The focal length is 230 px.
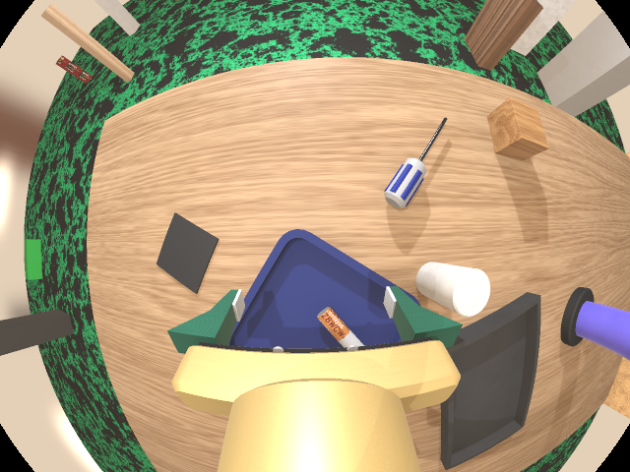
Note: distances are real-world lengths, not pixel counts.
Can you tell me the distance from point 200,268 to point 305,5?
201.6cm

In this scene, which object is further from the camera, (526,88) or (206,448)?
(526,88)

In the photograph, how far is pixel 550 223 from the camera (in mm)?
177

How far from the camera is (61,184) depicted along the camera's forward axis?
4.063 feet

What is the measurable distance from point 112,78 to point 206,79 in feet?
8.453

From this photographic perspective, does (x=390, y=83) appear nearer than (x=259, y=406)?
No

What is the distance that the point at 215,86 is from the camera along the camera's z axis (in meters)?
0.212

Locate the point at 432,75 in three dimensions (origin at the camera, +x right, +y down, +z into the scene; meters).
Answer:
(0.137, -0.187, 0.194)

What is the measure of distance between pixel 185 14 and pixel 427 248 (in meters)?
2.784

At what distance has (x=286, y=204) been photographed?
20.0 centimetres

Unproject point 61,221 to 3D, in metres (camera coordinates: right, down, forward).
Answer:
(-2.459, -0.138, 1.215)

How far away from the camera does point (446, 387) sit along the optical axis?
2.70 inches

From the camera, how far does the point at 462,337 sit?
6.58 inches

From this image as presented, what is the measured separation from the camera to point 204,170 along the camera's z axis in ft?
0.680

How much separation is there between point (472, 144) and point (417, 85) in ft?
0.289

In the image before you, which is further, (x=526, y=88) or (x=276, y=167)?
(x=526, y=88)

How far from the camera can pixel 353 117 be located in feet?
0.651
